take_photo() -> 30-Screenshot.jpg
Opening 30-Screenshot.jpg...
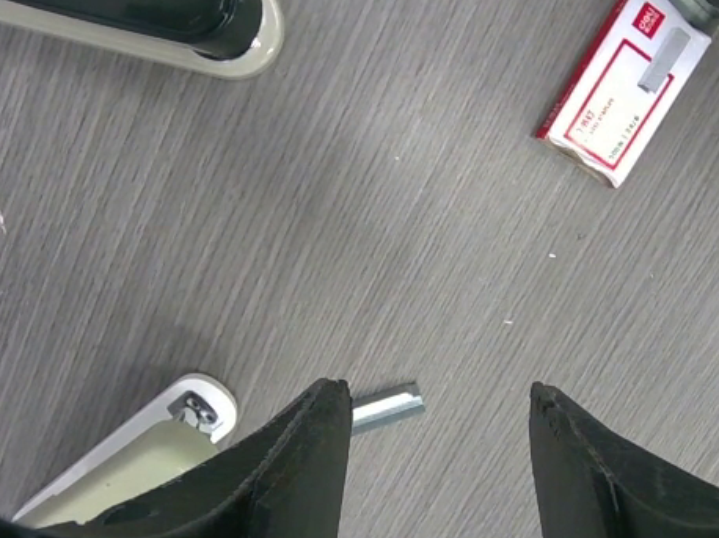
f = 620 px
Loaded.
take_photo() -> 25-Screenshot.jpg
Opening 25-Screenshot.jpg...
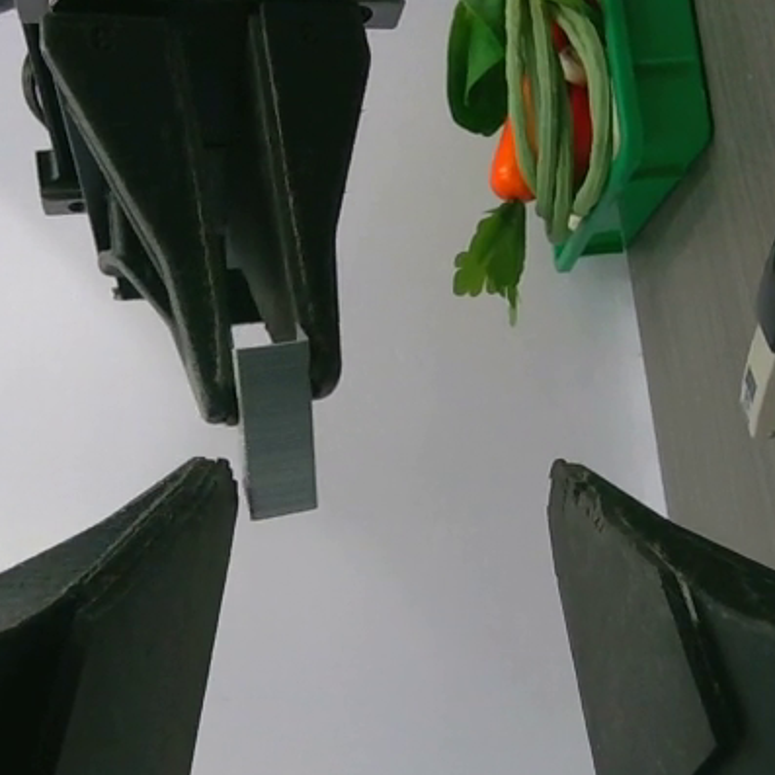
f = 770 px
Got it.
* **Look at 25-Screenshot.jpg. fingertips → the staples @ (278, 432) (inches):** 1
